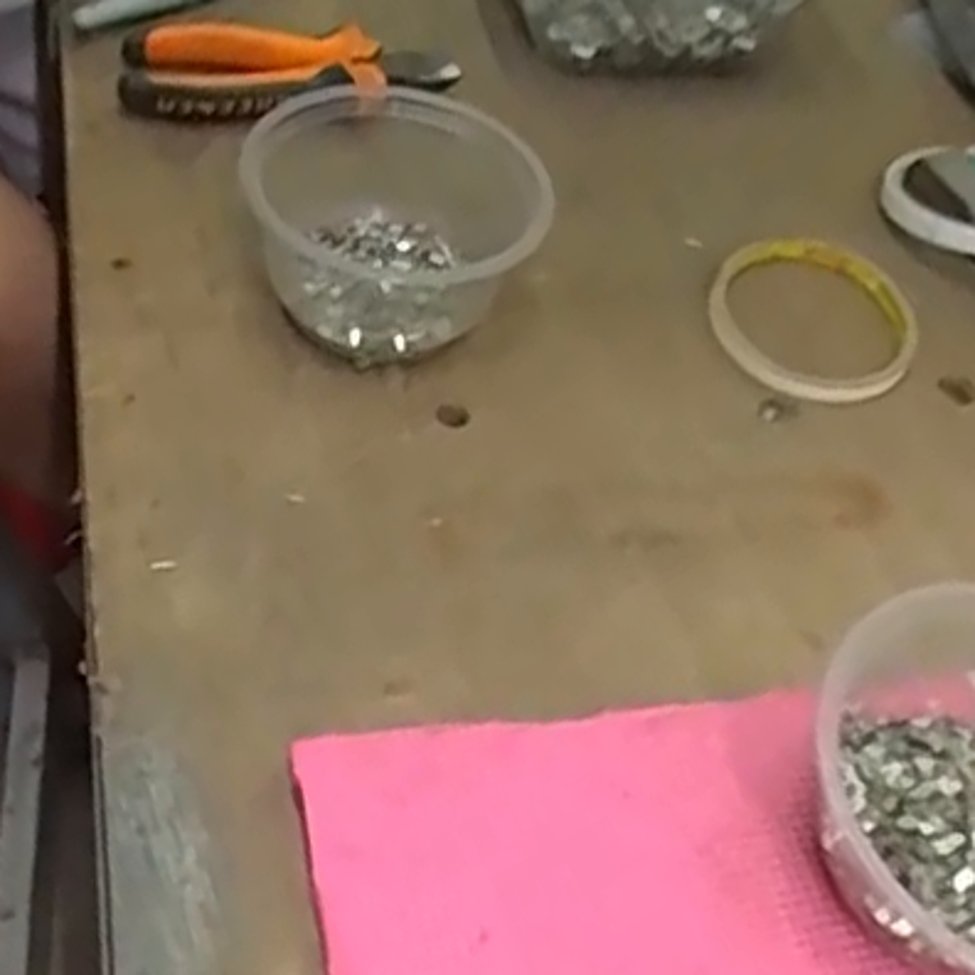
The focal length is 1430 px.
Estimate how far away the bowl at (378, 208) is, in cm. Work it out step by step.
Edges: (242, 196), (555, 196)
True size ≈ 12.4 cm
Apparent size = 555 - 242 = 313 px
Depth = focal length * true size / apparent size = 1430 * 12.4 / 313 = 56.7 cm
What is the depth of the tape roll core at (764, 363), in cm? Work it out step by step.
Edges: (708, 323), (918, 323)
True size ≈ 8.6 cm
Apparent size = 918 - 708 = 210 px
Depth = focal length * true size / apparent size = 1430 * 8.6 / 210 = 58.6 cm
